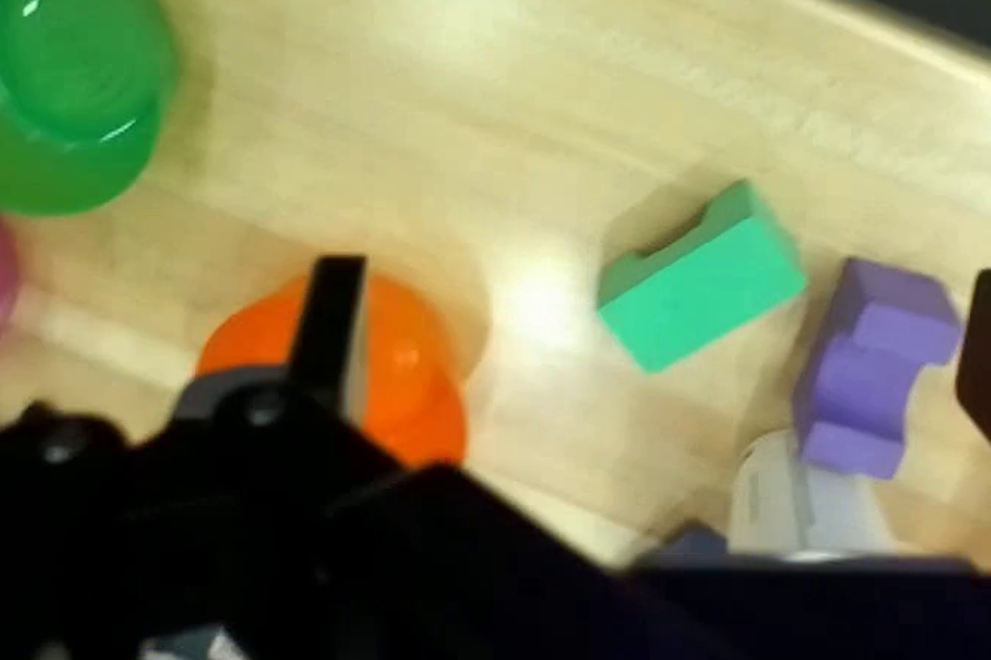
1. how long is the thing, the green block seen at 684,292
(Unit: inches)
3.0 inches
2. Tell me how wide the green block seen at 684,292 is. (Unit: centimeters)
4.1 centimeters
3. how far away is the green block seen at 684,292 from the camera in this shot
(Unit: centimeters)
42.2 centimeters
